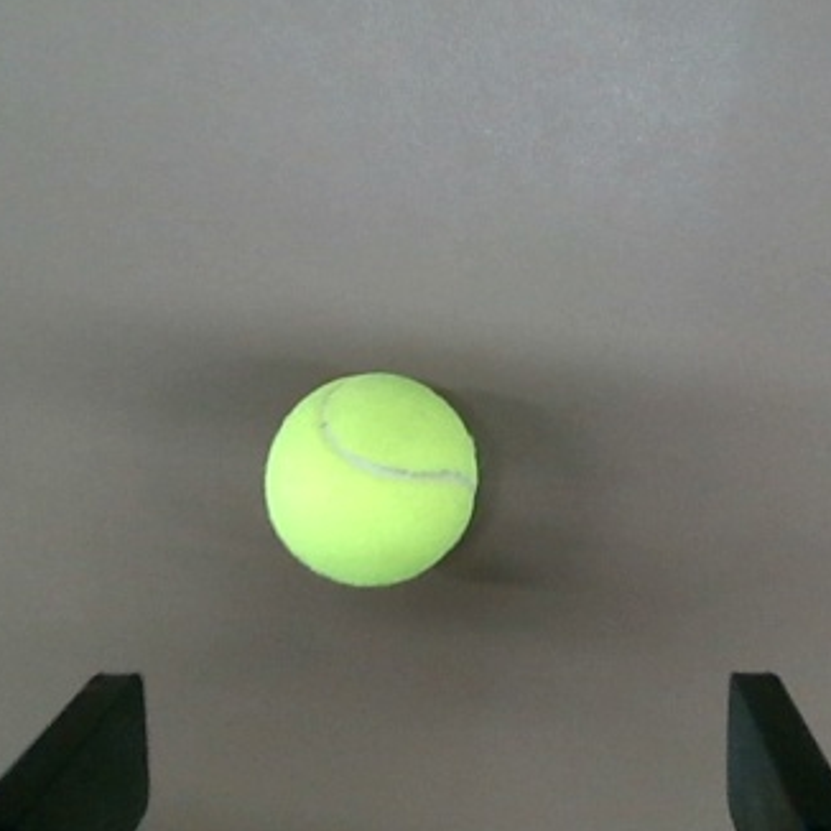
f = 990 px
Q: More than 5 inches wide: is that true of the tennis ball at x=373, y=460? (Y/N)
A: N
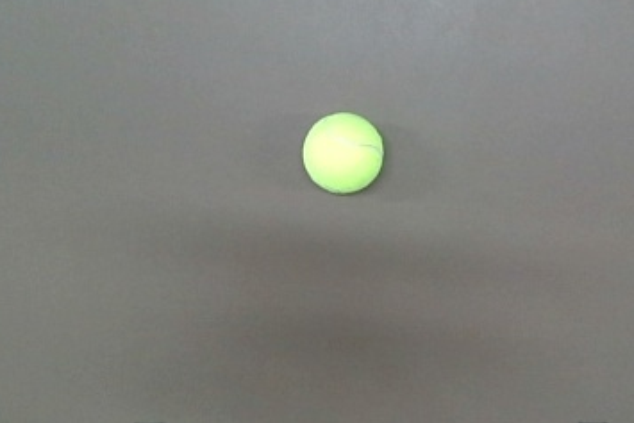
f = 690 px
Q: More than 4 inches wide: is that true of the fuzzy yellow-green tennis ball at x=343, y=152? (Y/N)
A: N
